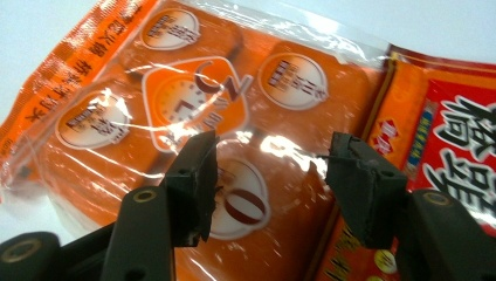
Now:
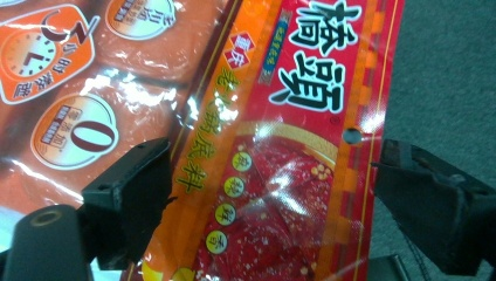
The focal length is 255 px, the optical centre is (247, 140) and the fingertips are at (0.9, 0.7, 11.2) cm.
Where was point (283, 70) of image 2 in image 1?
[429, 167]
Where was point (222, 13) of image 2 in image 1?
[371, 95]
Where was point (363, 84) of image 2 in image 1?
out of view
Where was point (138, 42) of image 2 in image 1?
[290, 111]
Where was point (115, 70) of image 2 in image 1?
[267, 137]
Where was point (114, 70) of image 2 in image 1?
[266, 137]
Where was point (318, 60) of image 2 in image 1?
[471, 164]
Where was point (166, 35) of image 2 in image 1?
[317, 109]
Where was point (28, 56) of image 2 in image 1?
[179, 104]
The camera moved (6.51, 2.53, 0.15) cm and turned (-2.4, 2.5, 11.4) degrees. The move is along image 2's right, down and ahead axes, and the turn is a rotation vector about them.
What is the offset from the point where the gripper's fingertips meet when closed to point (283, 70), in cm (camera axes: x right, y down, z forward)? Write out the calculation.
Match in image 1: (429, 167)
Lens distortion: small
With the camera's turn undone = (429, 167) rotated by (2.4, -2.5, -11.4) degrees = (413, 121)
Disparity in x = 413 - 283 = 130 px
Pixels from centre = 413 - 247 = 166 px
Depth = (focal length * move right - pixels from centre * move ahead) / disparity = (255 * 6.51 - 166 * 0.15) / 130 = (1660.05 - 24.9) / 130 = 1635.15 / 130 = 12.6 cm
Right of the camera = (x - centre x) * depth / focal length = (283 - 247) * 12.6 / 255 = 1.8 cm
Down from the camera = (y - centre y) * depth / focal length = (70 - 140) * 12.6 / 255 = -3.5 cm
Offset = (right, down, depth) - fingertips = (1.8, -3.5, 12.6) - (0.9, 0.7, 11.2) = (0.9, -4.2, 1.4) cm
Would the fingertips close on that exact spot? no
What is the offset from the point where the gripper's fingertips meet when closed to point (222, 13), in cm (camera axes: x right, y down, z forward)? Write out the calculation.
Match in image 1: (371, 95)
Lens distortion: small
With the camera's turn undone = (371, 95) rotated by (2.4, -2.5, -11.4) degrees = (347, 63)
Disparity in x = 347 - 222 = 125 px
Pixels from centre = 347 - 247 = 100 px
Depth = (focal length * move right - pixels from centre * move ahead) / disparity = (255 * 6.51 - 100 * 0.15) / 125 = (1660.05 - 15) / 125 = 1645.05 / 125 = 13.2 cm
Right of the camera = (x - centre x) * depth / focal length = (222 - 247) * 13.2 / 255 = -1.3 cm
Down from the camera = (y - centre y) * depth / focal length = (13 - 140) * 13.2 / 255 = -6.6 cm
Offset = (right, down, depth) - fingertips = (-1.3, -6.6, 13.2) - (0.9, 0.7, 11.2) = (-2.2, -7.3, 2.0) cm
Would the fingertips close on that exact spot? no
